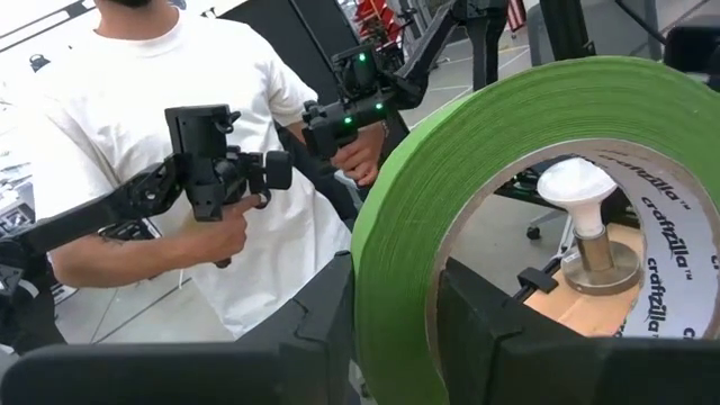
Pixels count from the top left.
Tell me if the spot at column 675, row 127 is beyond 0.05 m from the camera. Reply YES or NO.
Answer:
YES
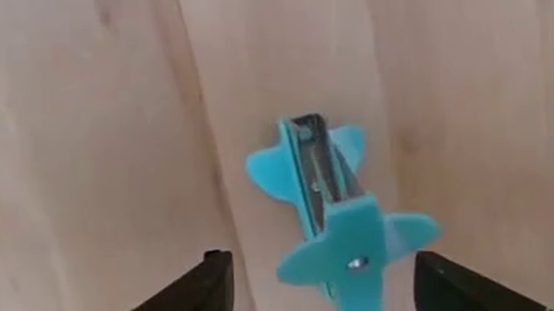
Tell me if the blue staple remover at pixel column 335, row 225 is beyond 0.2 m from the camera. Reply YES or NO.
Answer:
NO
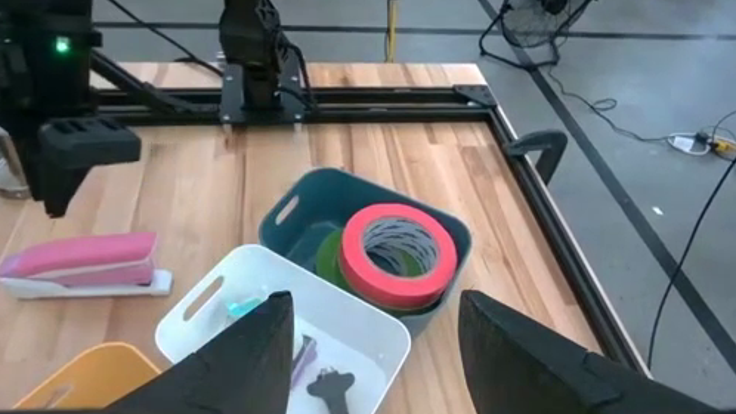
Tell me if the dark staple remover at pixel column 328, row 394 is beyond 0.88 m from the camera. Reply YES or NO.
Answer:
NO
